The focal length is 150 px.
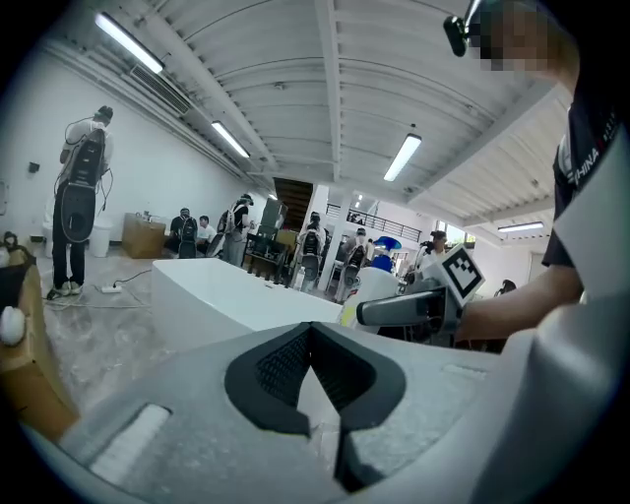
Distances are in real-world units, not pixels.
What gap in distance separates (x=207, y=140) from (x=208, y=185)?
124.0cm

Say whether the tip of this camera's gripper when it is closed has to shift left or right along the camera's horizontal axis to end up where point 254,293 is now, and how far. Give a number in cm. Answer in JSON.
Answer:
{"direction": "left", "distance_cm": 43.4}

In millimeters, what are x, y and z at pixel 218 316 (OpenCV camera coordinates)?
(-483, 339, 652)

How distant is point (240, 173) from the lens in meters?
4.099

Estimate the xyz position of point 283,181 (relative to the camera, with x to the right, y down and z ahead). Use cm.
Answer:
(-90.9, -218.7, 444.5)

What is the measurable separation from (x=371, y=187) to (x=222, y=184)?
437.2 cm

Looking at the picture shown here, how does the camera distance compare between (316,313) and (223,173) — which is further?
(223,173)

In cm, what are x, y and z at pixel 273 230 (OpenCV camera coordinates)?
(-109.6, -54.2, 404.0)

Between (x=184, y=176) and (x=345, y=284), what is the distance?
4.531 meters

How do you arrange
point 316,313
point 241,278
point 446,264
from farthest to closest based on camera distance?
point 241,278
point 316,313
point 446,264

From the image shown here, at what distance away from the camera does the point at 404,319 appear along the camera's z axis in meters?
0.125

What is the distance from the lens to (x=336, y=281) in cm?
401.4

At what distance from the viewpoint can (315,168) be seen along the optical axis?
3.626m

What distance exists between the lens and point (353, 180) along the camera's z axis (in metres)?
3.585

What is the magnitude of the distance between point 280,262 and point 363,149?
10.101ft

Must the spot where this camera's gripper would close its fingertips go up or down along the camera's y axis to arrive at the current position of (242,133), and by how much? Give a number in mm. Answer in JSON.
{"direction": "up", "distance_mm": 2560}

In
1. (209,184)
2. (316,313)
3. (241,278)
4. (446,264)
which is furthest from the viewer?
(209,184)

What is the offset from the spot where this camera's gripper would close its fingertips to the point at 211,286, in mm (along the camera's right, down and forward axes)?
(-684, 191, 758)

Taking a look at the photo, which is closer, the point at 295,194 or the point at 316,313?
the point at 316,313

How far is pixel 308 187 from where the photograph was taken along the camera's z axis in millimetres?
4400

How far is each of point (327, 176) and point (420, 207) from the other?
262.0 centimetres

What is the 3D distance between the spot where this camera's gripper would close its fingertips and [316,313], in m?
0.981

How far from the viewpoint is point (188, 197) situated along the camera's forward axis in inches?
120.46

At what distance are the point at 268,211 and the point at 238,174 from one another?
1.773m

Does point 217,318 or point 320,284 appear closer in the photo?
point 217,318

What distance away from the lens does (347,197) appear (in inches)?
143.50

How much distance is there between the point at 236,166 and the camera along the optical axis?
12.402 feet
